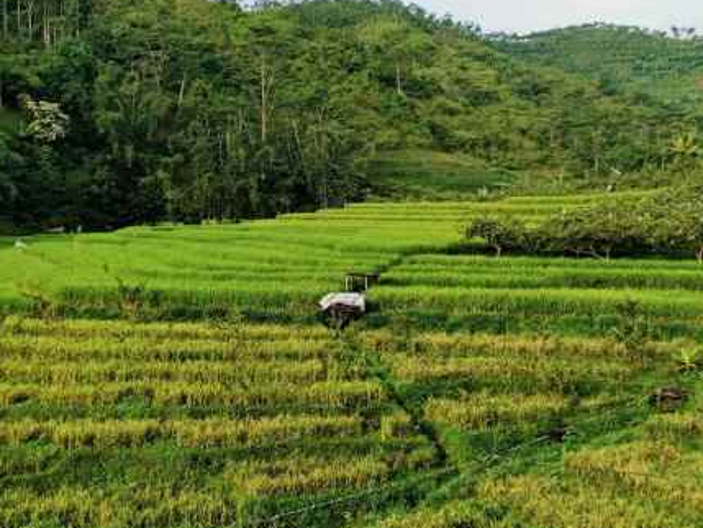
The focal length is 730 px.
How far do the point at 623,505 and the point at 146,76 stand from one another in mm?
51974

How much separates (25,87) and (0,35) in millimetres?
14361

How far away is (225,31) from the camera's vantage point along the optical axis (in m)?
76.2

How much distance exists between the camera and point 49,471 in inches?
419

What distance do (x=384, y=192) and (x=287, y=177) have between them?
8373 millimetres

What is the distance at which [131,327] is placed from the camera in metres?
14.9

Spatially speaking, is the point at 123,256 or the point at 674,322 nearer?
the point at 674,322

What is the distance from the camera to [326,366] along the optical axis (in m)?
13.9

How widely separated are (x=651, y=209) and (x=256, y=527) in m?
16.2

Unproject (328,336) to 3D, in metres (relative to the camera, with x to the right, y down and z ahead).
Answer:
(-0.50, 1.45, 14.97)

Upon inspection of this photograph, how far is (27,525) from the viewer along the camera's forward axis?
955cm

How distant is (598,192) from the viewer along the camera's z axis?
36209mm

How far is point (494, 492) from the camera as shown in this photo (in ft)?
35.5

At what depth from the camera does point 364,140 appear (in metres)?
59.4

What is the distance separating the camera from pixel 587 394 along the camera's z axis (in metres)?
13.6

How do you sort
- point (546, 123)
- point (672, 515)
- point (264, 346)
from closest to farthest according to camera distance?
point (672, 515)
point (264, 346)
point (546, 123)

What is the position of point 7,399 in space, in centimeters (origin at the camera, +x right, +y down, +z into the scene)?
(-588, 230, 1215)

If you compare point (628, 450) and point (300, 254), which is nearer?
point (628, 450)

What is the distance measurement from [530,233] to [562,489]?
34.2ft

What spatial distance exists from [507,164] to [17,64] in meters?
40.1

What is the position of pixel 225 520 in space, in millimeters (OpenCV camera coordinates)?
(-1712, 3409, 9941)

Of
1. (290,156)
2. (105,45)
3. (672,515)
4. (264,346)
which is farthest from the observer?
(105,45)

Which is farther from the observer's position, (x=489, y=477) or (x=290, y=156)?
(x=290, y=156)
